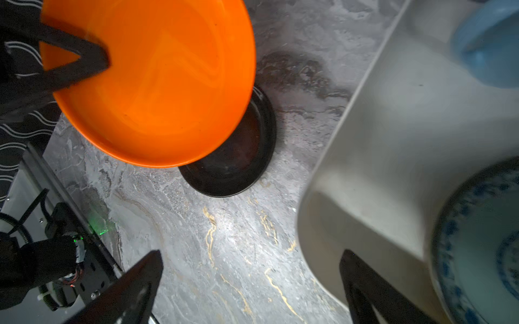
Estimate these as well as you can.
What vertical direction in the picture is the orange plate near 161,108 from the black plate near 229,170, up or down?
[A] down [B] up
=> [B] up
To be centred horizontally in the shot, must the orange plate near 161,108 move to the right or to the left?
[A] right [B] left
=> [A] right
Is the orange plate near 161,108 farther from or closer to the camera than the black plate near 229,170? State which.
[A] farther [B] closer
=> [B] closer
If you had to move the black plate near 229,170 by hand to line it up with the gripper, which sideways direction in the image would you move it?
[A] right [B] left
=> [A] right
